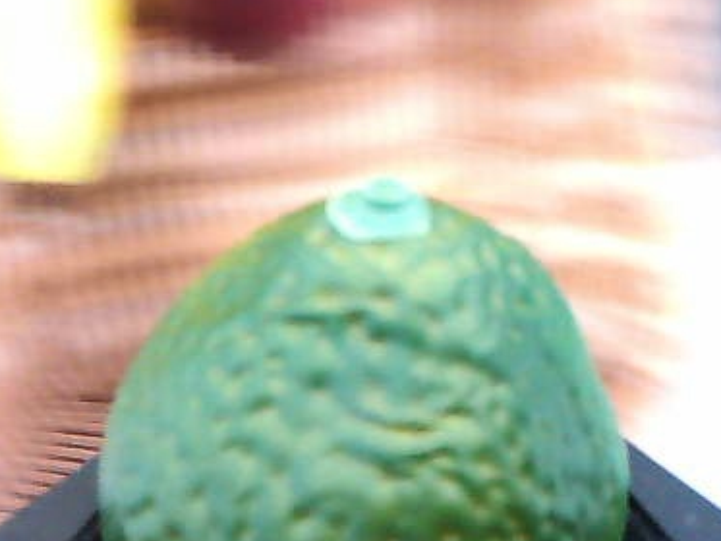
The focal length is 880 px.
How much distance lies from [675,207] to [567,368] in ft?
0.438

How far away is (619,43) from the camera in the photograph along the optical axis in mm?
199

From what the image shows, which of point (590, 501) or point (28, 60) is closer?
point (590, 501)

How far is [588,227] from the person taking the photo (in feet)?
0.716

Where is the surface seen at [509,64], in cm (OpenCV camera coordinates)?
(3.9, -5.4, 22.6)

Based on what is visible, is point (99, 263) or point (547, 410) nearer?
point (547, 410)

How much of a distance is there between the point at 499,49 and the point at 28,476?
165 millimetres

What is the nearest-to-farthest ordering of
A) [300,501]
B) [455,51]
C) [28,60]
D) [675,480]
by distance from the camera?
[300,501] → [675,480] → [28,60] → [455,51]

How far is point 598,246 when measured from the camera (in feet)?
0.712

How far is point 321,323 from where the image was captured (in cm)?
7.4

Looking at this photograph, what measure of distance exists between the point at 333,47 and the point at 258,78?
2.2 cm

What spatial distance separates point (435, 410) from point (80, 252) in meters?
0.184

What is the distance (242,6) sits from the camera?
0.179m

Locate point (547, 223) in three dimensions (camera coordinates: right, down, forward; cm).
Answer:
(4.9, -1.2, 22.9)

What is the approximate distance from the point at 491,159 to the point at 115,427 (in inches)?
6.76

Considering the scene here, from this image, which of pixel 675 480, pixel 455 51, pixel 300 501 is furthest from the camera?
pixel 455 51

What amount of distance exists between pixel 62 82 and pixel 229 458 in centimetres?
14.7

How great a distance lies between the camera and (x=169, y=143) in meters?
0.233

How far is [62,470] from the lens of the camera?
0.238m

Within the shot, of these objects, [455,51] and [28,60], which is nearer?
[28,60]

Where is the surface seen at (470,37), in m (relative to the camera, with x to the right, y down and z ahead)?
(0.030, -0.063, 0.232)

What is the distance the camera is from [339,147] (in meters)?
0.239

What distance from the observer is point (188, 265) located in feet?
0.786
